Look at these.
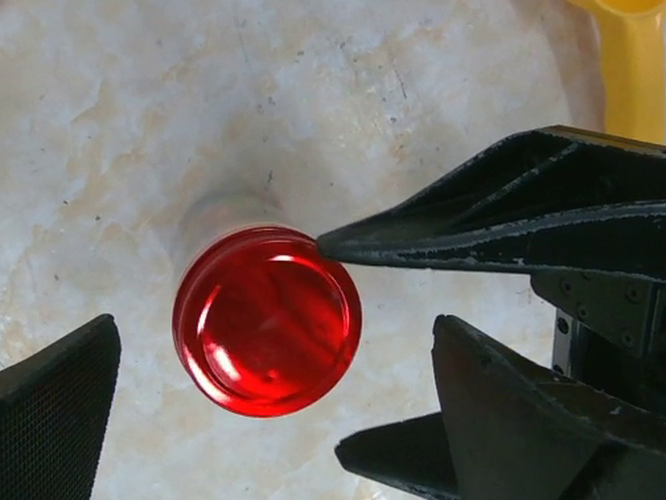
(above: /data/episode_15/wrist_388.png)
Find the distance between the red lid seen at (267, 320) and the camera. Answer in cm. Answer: 18.9
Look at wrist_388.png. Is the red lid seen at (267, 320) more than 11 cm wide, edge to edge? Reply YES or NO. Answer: NO
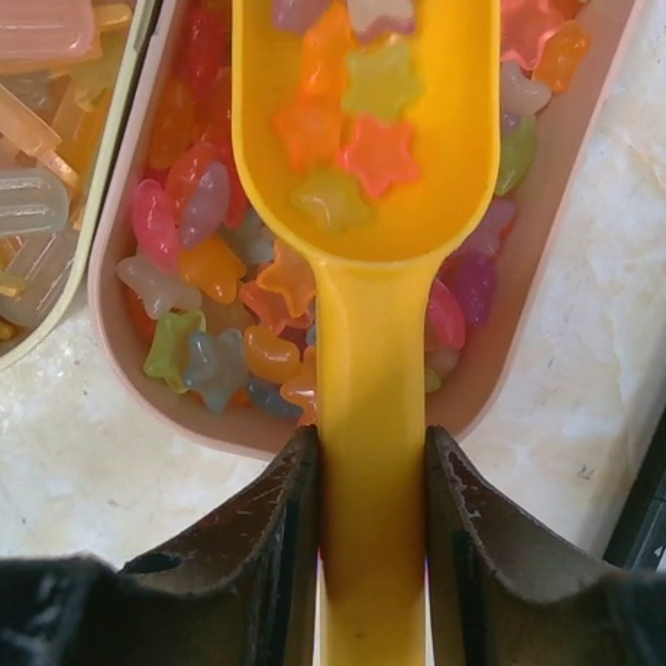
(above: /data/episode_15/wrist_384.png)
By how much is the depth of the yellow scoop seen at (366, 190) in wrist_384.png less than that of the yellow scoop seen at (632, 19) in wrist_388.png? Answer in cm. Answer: 13.2
